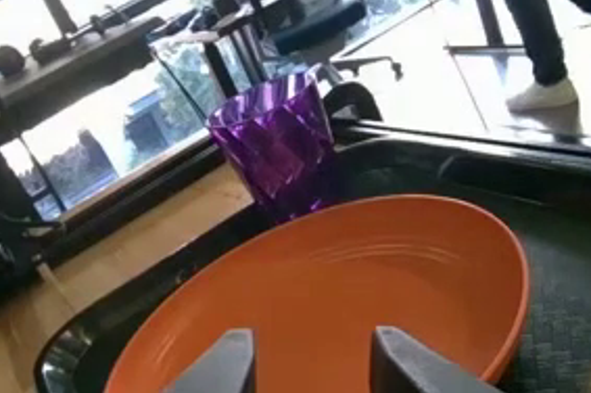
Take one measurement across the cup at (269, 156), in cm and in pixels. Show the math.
Real span ≈ 7.9 cm
Endpoints: (236, 173), (328, 127)
Span in the image = √((328 − 236)² + (173 − 127)²) = 103 px
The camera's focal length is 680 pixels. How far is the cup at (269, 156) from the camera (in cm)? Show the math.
Depth = focal length × real span ÷ span in the image = 680 × 7.9 ÷ 103 = 52.2 cm
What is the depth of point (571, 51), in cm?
287.7
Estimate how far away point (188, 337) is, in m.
0.453
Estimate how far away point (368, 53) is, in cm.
350.0
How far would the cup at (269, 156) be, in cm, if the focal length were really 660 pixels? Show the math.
Depth = focal length × real span ÷ span in the image = 660 × 7.9 ÷ 103 = 50.6 cm
